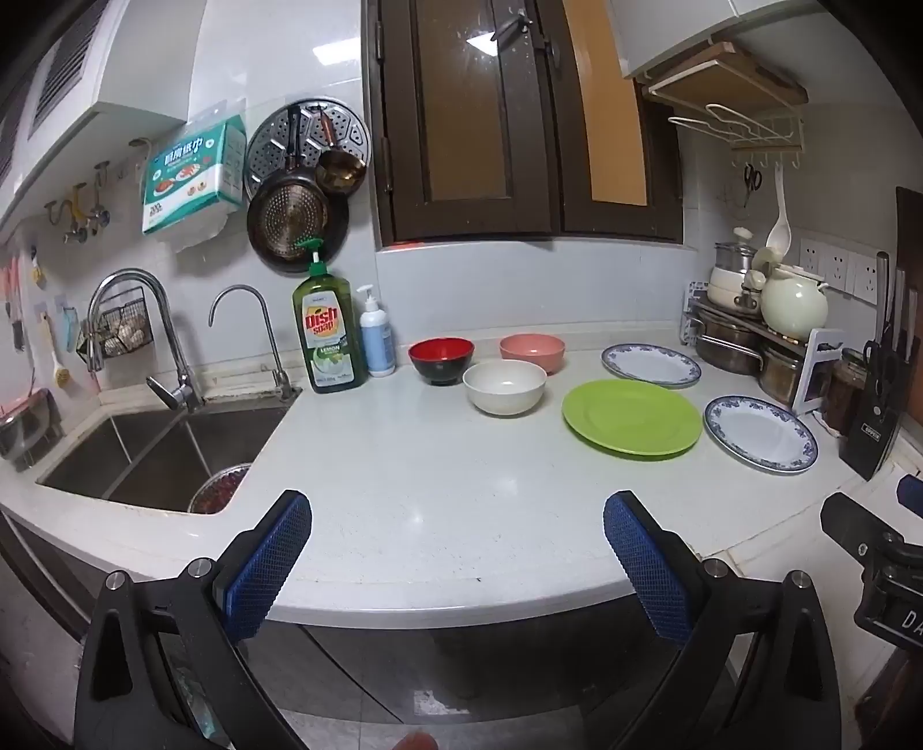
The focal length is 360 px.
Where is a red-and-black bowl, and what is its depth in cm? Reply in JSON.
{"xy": [440, 360], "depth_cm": 57.3}
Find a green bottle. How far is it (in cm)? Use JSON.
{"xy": [322, 303], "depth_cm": 56.3}
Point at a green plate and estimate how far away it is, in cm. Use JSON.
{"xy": [636, 417], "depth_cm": 47.1}
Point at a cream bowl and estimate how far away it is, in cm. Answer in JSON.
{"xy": [517, 376], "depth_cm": 57.0}
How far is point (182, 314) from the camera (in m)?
0.648
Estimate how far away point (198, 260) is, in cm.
60.2
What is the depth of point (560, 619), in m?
0.274
